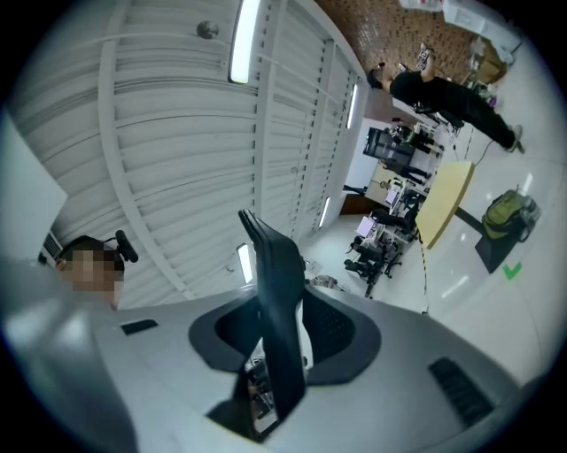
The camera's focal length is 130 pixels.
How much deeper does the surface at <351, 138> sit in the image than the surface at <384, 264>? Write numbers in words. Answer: Sixty-six centimetres
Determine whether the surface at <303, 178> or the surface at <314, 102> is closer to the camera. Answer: The surface at <314, 102>
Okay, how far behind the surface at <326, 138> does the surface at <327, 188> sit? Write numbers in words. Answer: One hundred thirty centimetres
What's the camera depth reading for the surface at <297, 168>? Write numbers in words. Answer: Two hundred seventy-nine centimetres
